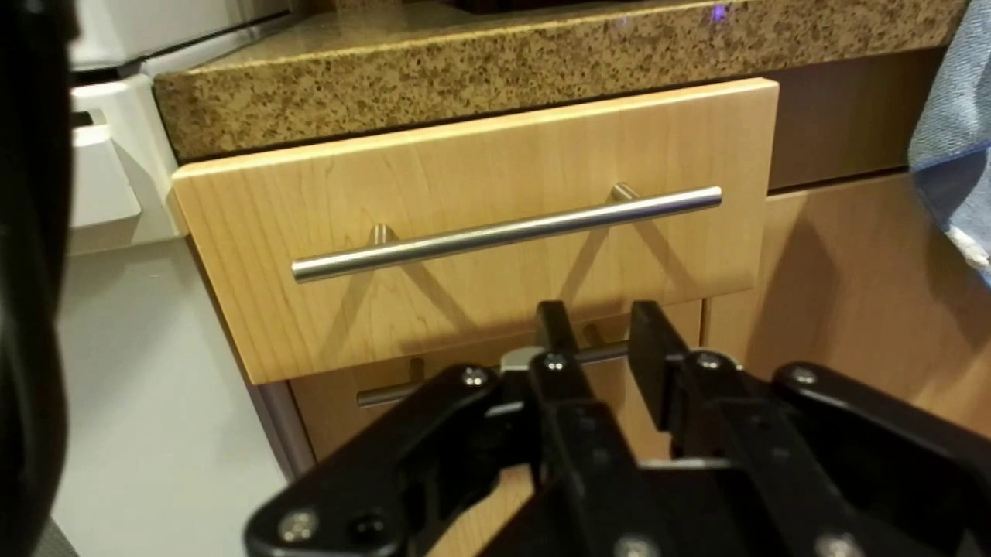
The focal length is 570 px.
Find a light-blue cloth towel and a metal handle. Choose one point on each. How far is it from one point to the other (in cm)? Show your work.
Light-blue cloth towel: at (951, 140), depth ≈ 33.0 cm
Metal handle: at (635, 210), depth ≈ 27.2 cm
Difference across the image ≈ 20.3 cm
Depth difference = 33.0 - 27.2 = 5.8 cm
Distance = √(difference across the image² + depth difference²) = √(20.3² + 5.8²) = 21.1 cm
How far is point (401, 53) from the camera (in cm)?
27.6
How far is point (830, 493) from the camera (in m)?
0.077
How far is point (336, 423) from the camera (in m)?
0.411
